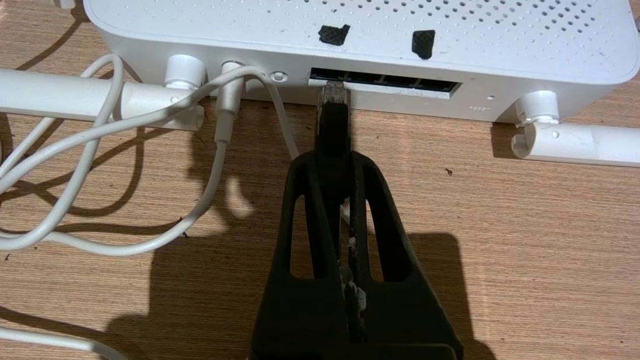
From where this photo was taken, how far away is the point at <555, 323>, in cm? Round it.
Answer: 14 centimeters from the camera.
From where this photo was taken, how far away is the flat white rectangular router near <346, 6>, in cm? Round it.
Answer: 13 centimeters from the camera.
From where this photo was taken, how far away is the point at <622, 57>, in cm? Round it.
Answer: 14 centimeters from the camera.
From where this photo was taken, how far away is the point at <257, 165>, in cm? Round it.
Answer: 15 centimeters from the camera.
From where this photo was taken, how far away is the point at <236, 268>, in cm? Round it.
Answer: 13 centimeters from the camera.
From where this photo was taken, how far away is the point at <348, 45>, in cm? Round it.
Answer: 13 centimeters from the camera.
